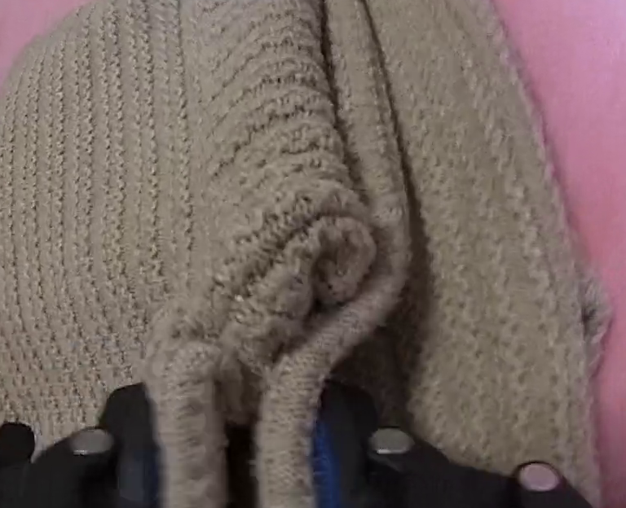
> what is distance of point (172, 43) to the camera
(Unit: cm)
17.6
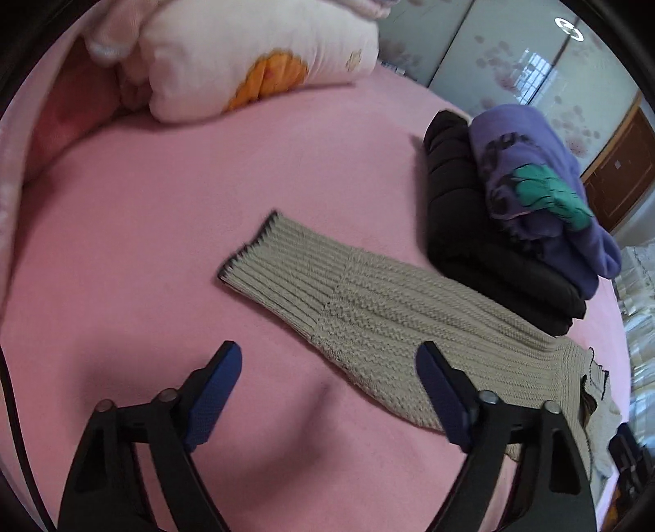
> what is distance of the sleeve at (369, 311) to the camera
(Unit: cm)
18.9
